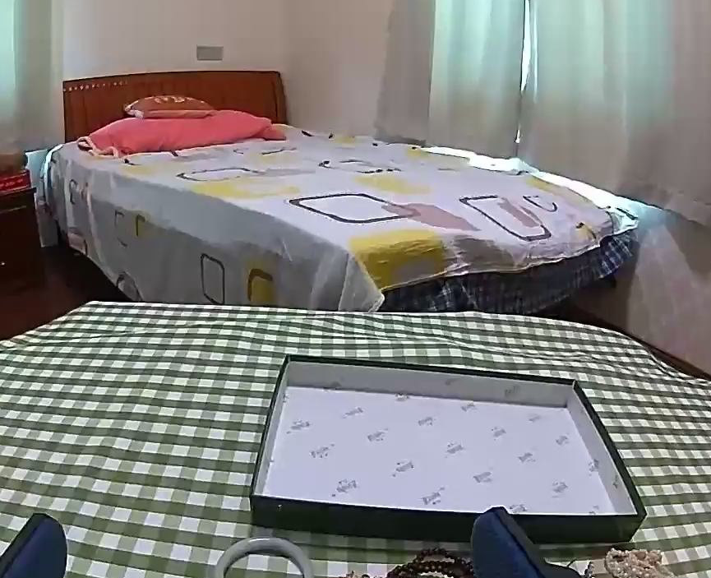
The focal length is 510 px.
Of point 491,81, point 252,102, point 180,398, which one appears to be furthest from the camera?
point 252,102

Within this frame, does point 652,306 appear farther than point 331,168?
Yes

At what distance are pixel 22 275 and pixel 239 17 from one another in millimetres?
1946

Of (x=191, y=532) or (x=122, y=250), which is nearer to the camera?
(x=191, y=532)

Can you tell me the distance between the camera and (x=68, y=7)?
78.24 inches

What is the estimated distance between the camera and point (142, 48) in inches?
92.69

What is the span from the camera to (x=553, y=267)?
130.0cm

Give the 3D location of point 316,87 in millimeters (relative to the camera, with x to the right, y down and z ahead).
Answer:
(-186, -1193, 2808)

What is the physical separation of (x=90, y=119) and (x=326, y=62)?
52.20 inches

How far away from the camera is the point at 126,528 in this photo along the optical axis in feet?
1.054

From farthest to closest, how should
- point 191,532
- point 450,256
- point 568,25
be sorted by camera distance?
point 568,25, point 450,256, point 191,532

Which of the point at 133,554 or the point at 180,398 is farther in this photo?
the point at 180,398

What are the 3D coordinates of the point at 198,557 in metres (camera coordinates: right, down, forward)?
(-0.108, 0.189, 0.309)

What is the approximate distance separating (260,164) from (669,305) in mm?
1568

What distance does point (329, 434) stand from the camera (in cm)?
45.7

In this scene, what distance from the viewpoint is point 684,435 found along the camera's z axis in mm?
508

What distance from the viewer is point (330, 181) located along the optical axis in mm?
1301

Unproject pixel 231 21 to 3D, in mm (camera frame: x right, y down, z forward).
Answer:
(-657, -1633, 2665)

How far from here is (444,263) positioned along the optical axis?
0.926 m

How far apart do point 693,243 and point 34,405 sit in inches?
78.02

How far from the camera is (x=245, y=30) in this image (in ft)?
9.020

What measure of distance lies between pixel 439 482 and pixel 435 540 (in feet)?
0.224

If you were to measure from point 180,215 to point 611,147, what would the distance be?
4.865 feet
